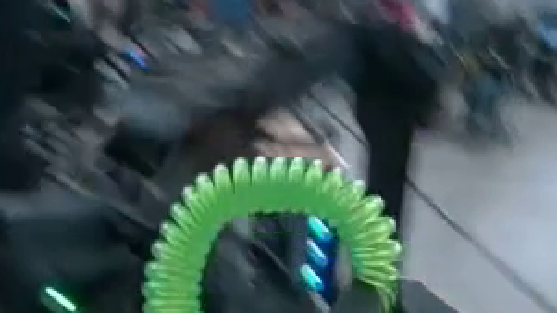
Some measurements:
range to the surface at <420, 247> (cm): 346.3
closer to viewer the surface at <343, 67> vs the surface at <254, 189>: surface at <254, 189>
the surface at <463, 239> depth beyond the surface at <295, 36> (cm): 320.5
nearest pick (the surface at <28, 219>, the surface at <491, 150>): surface at <28, 219>
